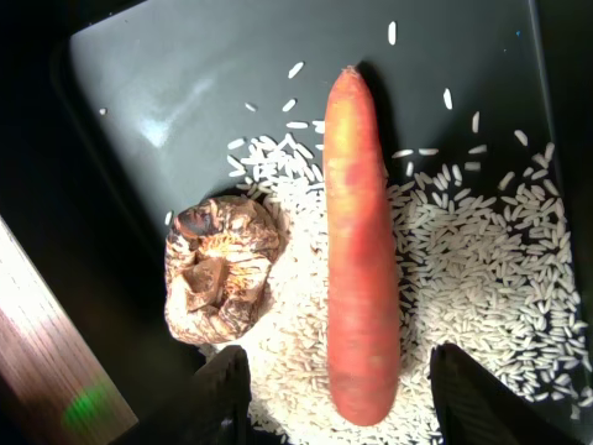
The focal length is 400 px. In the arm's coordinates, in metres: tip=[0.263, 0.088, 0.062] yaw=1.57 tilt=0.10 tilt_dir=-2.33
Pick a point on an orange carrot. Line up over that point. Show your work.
Orange carrot: at (361, 246)
Going straight down, the gripper lands at: (348, 263)
Offset right in the picture ≈ 0.004 m
Offset up in the picture ≈ 0.006 m
Picture right, in the arm's axes = (cos(yaw), sin(yaw)) = (cos(1.57), sin(1.57)) = (0.001, 1.000)
Picture up, in the arm's axes = (-sin(yaw), cos(yaw)) = (-1.000, 0.001)
Move = offset right × picture right + offset up × picture up = 0.004 × (0.001, 1.000) + 0.006 × (-1.000, 0.001) = (-0.006, 0.004) m
New position = tip + move = (0.263, 0.088) + (-0.006, 0.004) = (0.257, 0.092) m
Distance to move = √((-0.006)² + 0.004²) = 0.007 m
Lined up before moving (within 0.02 m)? 0.007 < 0.02, so yes
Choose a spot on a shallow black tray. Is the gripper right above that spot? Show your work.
Shallow black tray: at (188, 74)
Going straight down, the gripper lands at: (348, 263)
Offset right in the picture ≈ -0.059 m
Offset up in the picture ≈ 0.062 m
Picture right, in the arm's axes = (cos(yaw), sin(yaw)) = (cos(1.57), sin(1.57)) = (0.001, 1.000)
Picture up, in the arm's axes = (-sin(yaw), cos(yaw)) = (-1.000, 0.001)
Move = offset right × picture right + offset up × picture up = -0.059 × (0.001, 1.000) + 0.062 × (-1.000, 0.001) = (-0.062, -0.059) m
New position = tip + move = (0.263, 0.088) + (-0.062, -0.059) = (0.201, 0.029) m
Distance to move = √((-0.062)² + (-0.059)²) = 0.086 m
Lined up (within 0.02 m)? 0.086 ≥ 0.02, so no
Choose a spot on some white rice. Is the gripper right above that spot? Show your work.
White rice: at (475, 284)
Going straight down, the gripper lands at: (348, 263)
Offset right in the picture ≈ 0.050 m
Offset up in the picture ≈ -0.017 m
Picture right, in the arm's axes = (cos(yaw), sin(yaw)) = (cos(1.57), sin(1.57)) = (0.001, 1.000)
Picture up, in the arm's axes = (-sin(yaw), cos(yaw)) = (-1.000, 0.001)
Move = offset right × picture right + offset up × picture up = 0.050 × (0.001, 1.000) + (-0.017) × (-1.000, 0.001) = (0.017, 0.050) m
New position = tip + move = (0.263, 0.088) + (0.017, 0.050) = (0.280, 0.138) m
Distance to move = √(0.017² + 0.050²) = 0.053 m
Lined up (within 0.02 m)? 0.053 ≥ 0.02, so no
